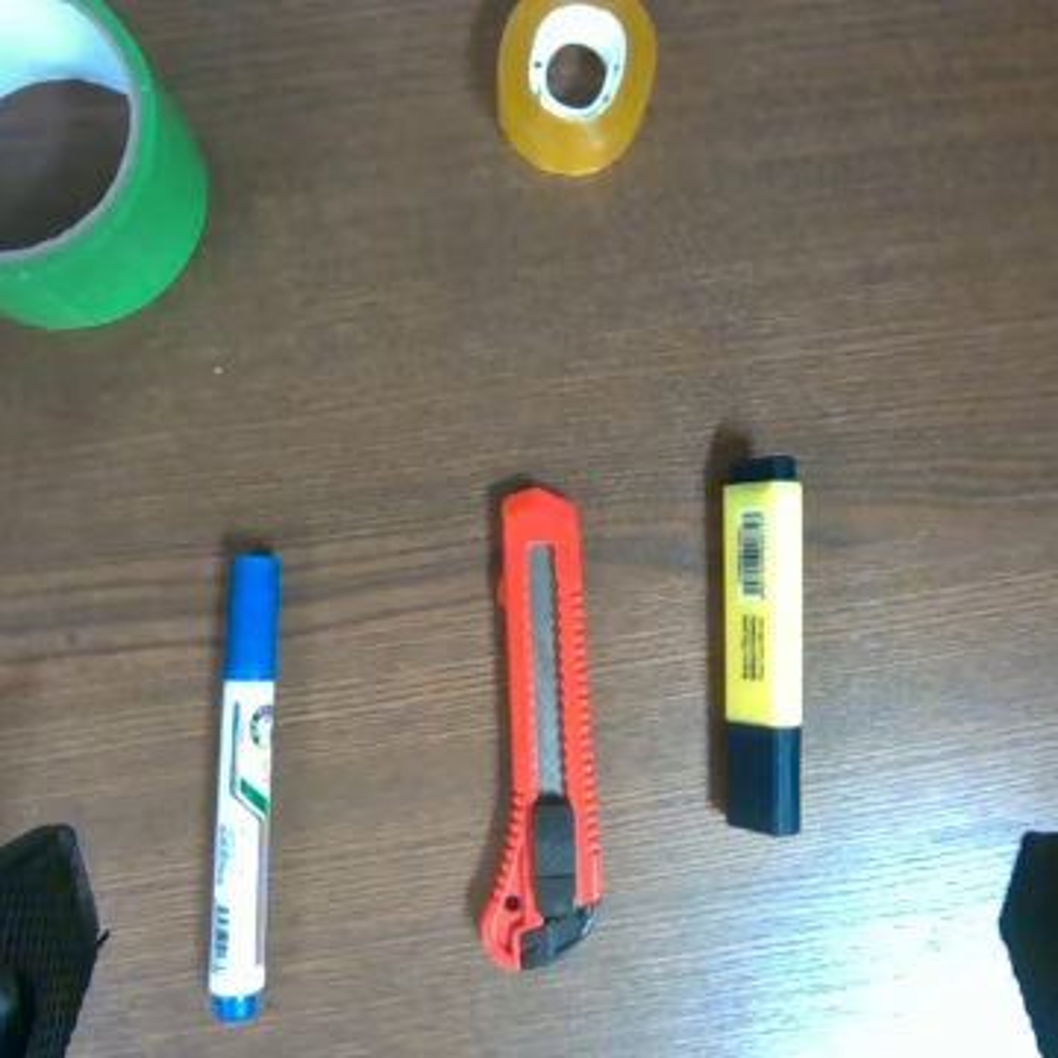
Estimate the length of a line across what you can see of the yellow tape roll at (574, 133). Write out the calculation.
True size: about 4.8 cm
Edge pixels: (498, 88), (648, 88)
Size in the image = 648 - 498 = 150 px
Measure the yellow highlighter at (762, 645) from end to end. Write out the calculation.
True size: about 11.5 cm
Edge pixels: (762, 459), (762, 830)
Size in the image = 830 - 459 = 371 px
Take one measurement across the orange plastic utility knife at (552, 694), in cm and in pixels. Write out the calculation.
True size: about 14.4 cm
Edge pixels: (539, 964), (562, 497)
Size in the image = sqrt((562 - 539)^2 + (964 - 497)^2) = 468 px
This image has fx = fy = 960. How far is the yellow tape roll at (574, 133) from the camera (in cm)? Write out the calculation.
Depth = focal length * true size / size in the image = 960 * 4.8 / 150 = 30.7 cm
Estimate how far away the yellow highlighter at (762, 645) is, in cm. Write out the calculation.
Depth = focal length * true size / size in the image = 960 * 11.5 / 371 = 29.8 cm
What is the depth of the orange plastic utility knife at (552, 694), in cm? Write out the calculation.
Depth = focal length * true size / size in the image = 960 * 14.4 / 468 = 29.5 cm
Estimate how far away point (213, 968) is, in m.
0.281
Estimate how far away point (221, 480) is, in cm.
30.4
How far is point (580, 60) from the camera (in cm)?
32.3
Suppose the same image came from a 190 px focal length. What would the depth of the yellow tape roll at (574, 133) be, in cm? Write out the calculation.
Depth = focal length * true size / size in the image = 190 * 4.8 / 150 = 6.1 cm
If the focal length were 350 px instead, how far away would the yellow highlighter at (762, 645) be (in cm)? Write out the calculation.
Depth = focal length * true size / size in the image = 350 * 11.5 / 371 = 10.8 cm
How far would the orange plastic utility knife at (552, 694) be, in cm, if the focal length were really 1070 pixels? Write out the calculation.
Depth = focal length * true size / size in the image = 1070 * 14.4 / 468 = 32.9 cm
